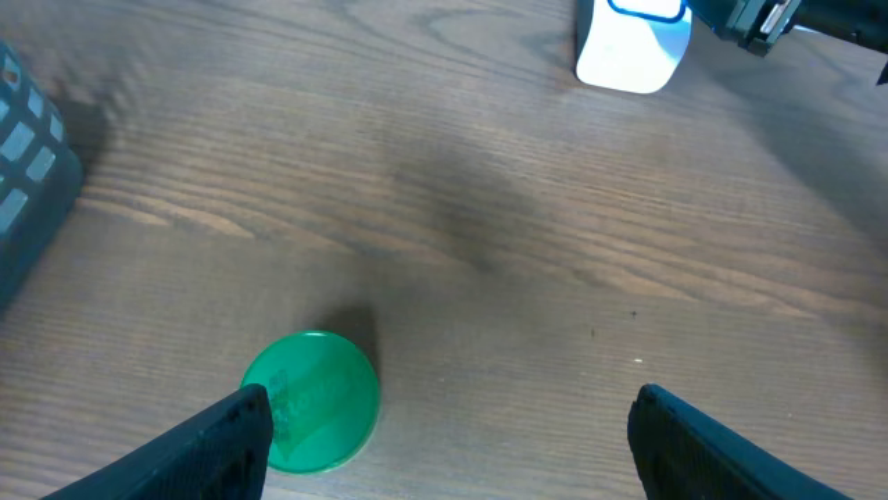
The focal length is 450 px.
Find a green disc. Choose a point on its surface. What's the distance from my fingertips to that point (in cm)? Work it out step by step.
Where the fingertips would meet: at (443, 410), depth ≈ 9.5 cm
Green disc: at (312, 370), depth ≈ 21.2 cm
Forward = object depth - fingertip depth = 21.2 - 9.5 = 11.7 cm
Right of the fingertips ≈ -6.3 cm
Down from the fingertips ≈ 2.3 cm
Total distance = √(forward² + right² + down²) = √(11.7² + (-6.3)² + 2.3²) = 13.5 cm
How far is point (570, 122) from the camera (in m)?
0.407
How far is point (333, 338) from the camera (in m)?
0.221
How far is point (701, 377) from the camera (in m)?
0.327
